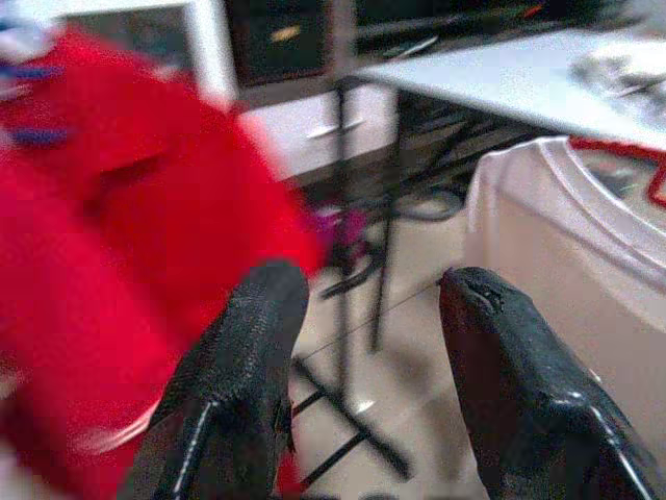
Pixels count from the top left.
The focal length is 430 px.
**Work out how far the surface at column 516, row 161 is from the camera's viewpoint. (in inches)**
Looks like 13 in.

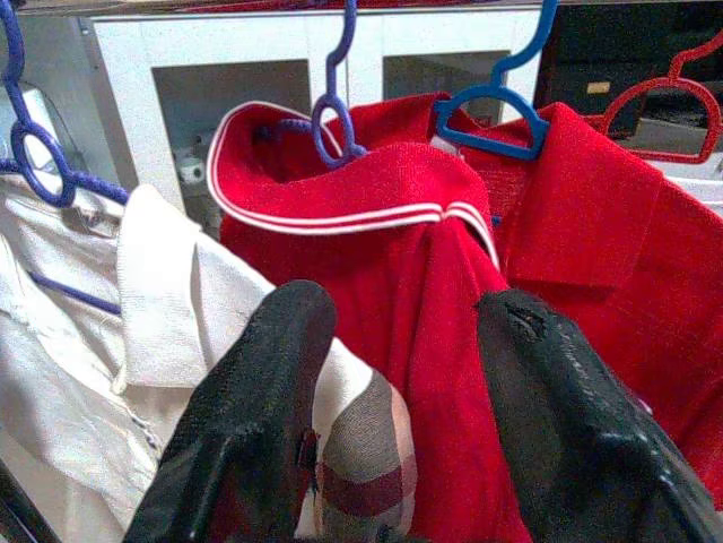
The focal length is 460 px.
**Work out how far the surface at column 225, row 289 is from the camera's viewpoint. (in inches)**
Looks like 7 in.

